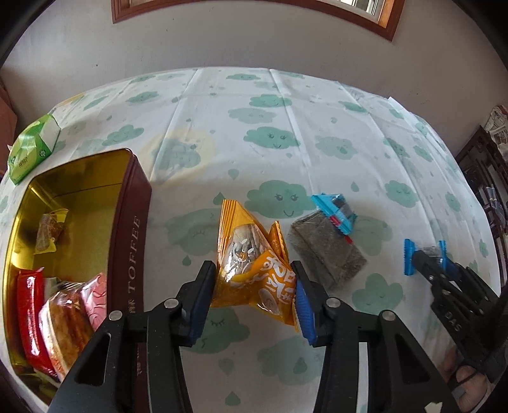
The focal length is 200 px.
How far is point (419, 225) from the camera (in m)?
0.188
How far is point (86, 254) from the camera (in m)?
0.136
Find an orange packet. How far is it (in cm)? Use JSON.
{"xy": [254, 273], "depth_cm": 10.0}
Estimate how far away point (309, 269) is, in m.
0.150
